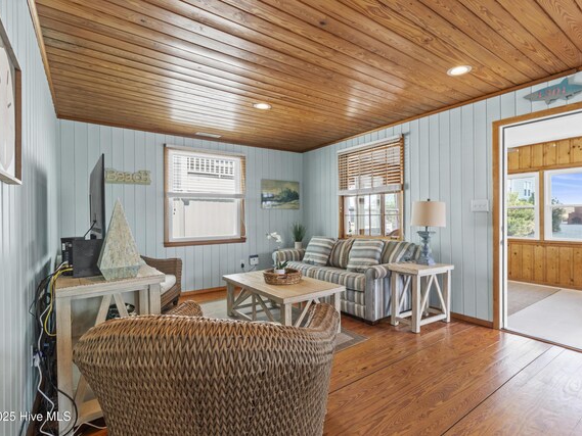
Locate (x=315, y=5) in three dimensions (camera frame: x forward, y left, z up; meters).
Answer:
(1.73, -0.14, 1.18)

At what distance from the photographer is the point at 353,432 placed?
1652 mm

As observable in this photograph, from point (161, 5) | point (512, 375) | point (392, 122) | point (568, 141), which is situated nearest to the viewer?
point (161, 5)

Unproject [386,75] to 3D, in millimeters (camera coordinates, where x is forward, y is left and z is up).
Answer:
(2593, -800, 1198)

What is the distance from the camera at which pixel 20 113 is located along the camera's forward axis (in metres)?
1.29

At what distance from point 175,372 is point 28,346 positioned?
134 centimetres

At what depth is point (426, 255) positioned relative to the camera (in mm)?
3290

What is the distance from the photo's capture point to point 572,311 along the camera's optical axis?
3439mm

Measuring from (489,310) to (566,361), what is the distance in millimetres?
770

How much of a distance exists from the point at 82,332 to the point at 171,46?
1.88 meters

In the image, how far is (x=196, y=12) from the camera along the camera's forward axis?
1.81 m

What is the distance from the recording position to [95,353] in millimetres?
898

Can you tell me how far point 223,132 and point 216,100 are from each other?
123cm

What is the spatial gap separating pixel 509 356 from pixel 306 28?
285 centimetres

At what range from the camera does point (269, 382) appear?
0.87 meters

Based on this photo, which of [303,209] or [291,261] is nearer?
[291,261]

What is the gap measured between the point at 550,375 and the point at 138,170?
4688 mm

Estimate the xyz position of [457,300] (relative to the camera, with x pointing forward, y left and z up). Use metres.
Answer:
(3.33, -1.82, -0.90)

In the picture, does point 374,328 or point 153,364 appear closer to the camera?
point 153,364

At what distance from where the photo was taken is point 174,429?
900mm

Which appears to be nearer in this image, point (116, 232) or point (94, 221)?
point (116, 232)

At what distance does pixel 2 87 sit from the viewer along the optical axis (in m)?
1.02

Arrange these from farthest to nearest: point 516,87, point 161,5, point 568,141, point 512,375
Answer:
1. point 568,141
2. point 516,87
3. point 512,375
4. point 161,5
